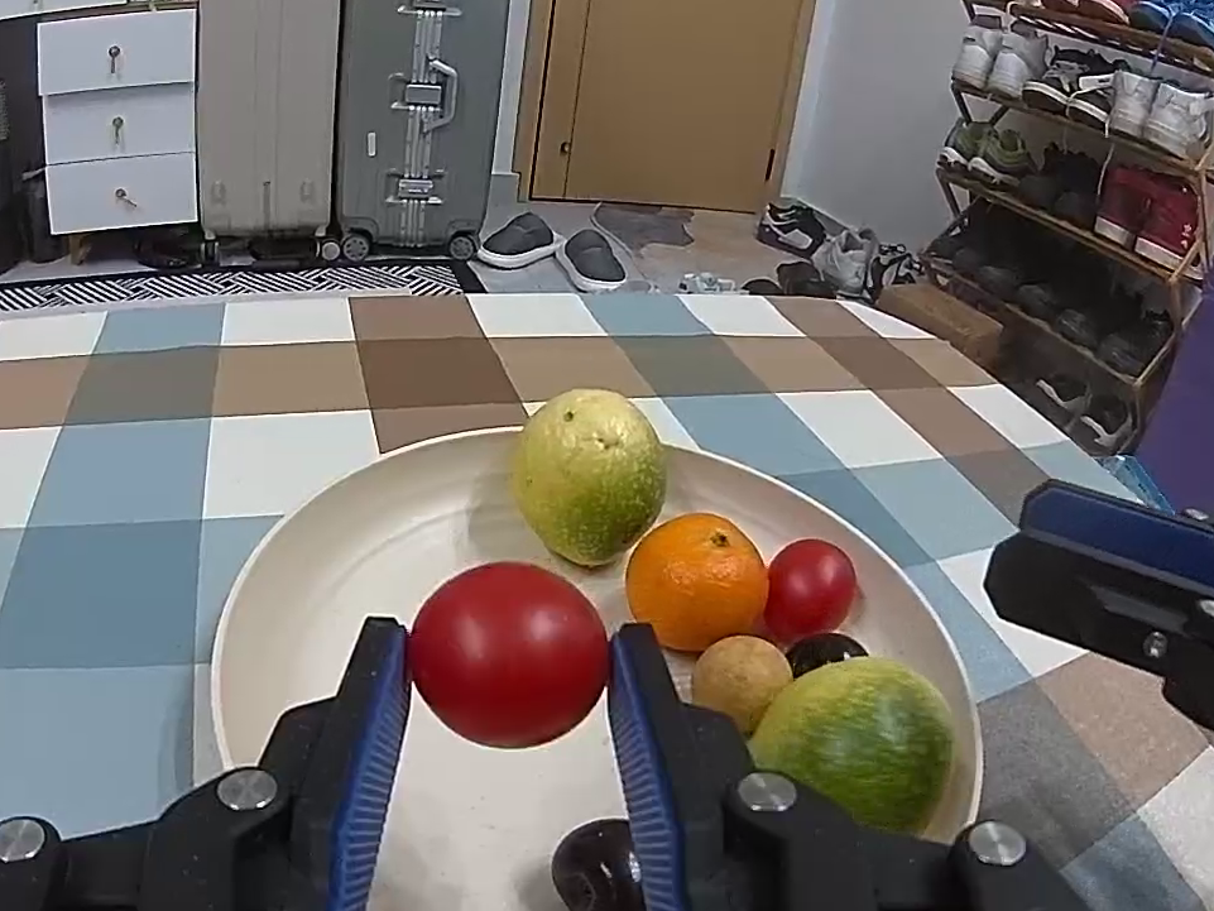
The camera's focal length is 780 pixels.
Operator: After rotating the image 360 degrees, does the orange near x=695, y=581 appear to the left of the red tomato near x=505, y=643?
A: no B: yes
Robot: A
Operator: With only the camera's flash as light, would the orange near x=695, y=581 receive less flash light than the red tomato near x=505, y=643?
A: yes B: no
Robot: A
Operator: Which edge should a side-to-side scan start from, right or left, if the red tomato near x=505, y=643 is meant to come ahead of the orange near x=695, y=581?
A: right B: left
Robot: B
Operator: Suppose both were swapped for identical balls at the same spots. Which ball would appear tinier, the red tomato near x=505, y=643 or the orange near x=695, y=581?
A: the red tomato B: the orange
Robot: B
